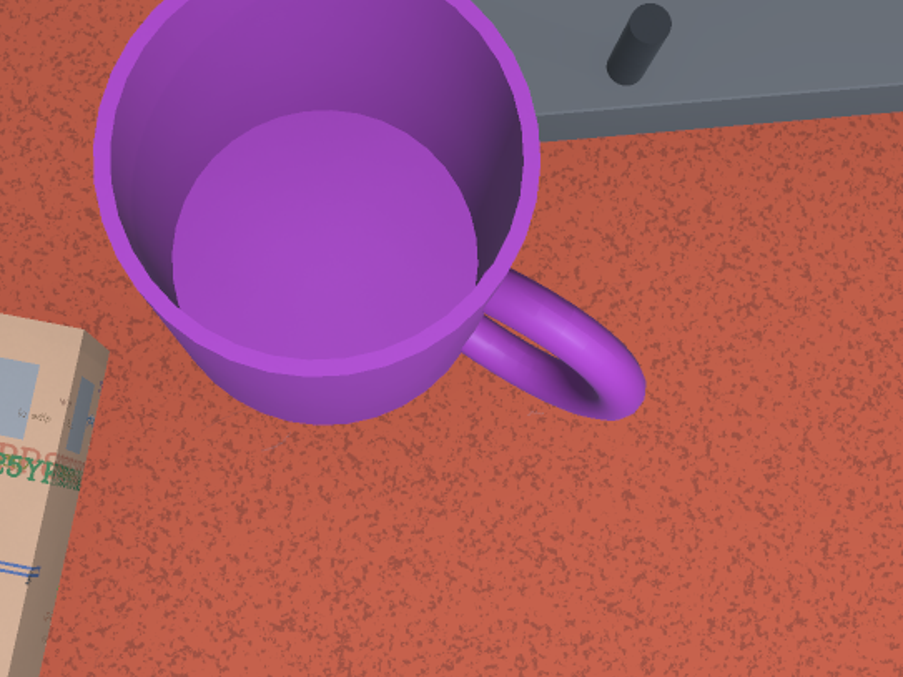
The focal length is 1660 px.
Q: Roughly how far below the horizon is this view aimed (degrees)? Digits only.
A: 82
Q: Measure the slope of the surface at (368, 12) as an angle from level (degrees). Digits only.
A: 90
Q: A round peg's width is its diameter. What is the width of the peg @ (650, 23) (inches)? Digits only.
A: 0.4
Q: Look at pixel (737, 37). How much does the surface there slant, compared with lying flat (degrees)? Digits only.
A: 0
